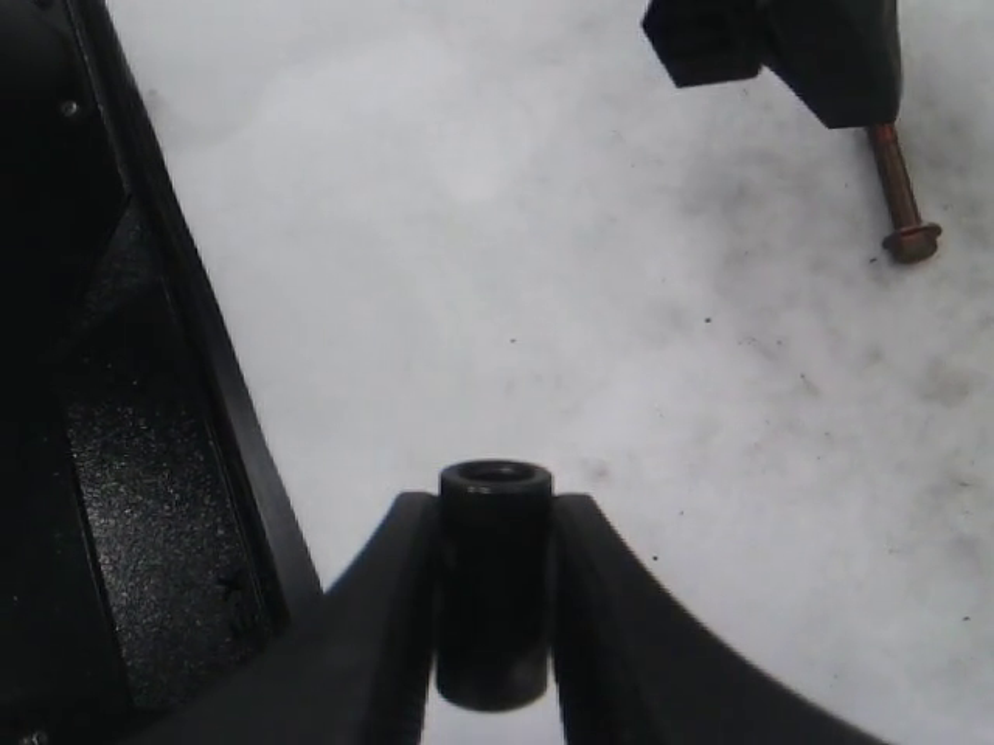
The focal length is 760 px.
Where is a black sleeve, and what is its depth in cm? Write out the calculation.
Pixel: (494, 579)
Opposite edges: (494, 711), (497, 460)
Apparent size = sqrt((497 - 494)^2 + (711 - 460)^2) = 251 px
Real size ≈ 3.5 cm
Distance from the camera = focal length * real size / apparent size = 760 * 3.5 / 251 = 10.6 cm
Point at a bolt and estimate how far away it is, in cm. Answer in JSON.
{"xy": [900, 193], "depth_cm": 30.0}
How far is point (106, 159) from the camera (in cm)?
36.2
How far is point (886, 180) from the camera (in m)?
0.305
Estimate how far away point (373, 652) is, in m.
0.073
